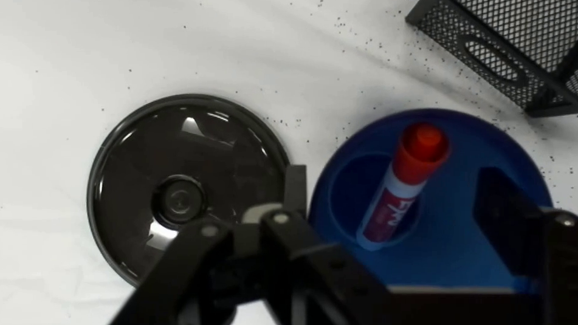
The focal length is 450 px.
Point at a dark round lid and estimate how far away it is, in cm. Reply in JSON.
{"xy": [132, 189], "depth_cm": 25.9}
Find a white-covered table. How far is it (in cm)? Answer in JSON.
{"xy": [35, 140], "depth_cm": 26.5}
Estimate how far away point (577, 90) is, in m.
0.242
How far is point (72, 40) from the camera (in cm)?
26.6
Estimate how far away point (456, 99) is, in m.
0.267
